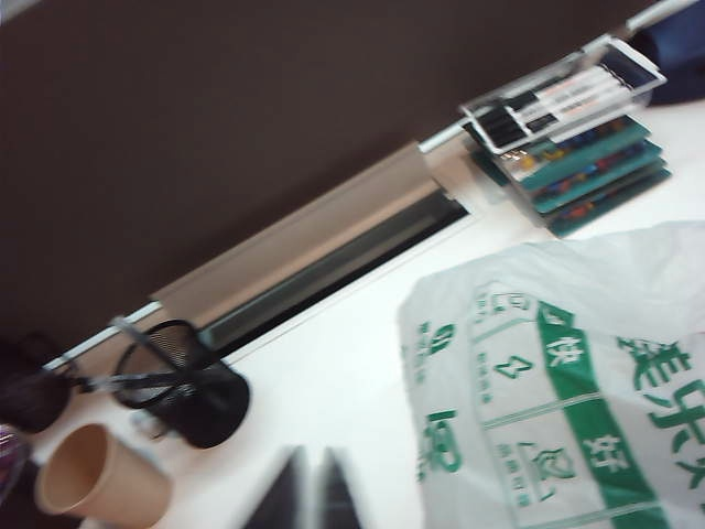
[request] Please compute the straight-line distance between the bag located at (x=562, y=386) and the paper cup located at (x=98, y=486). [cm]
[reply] 35.8
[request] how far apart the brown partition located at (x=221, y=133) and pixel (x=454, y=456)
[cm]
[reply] 41.0
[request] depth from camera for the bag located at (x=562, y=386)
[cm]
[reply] 24.5
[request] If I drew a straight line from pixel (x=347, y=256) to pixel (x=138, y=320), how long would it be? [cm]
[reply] 28.8
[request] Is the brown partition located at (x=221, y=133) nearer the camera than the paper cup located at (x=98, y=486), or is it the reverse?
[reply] paper cup
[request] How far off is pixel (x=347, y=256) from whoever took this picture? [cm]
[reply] 59.7
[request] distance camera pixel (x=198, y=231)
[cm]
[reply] 59.6
